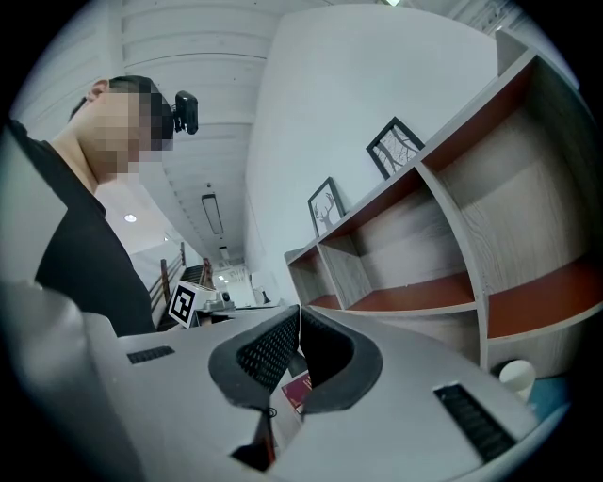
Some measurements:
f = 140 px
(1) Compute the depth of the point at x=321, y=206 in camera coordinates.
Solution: 520 millimetres
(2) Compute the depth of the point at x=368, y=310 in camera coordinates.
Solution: 287 millimetres
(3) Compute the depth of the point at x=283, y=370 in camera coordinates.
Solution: 76 millimetres
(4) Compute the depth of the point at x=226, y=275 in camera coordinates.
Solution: 4726 millimetres
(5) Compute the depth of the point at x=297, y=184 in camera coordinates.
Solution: 704 millimetres
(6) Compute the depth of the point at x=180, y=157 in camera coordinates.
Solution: 1284 millimetres
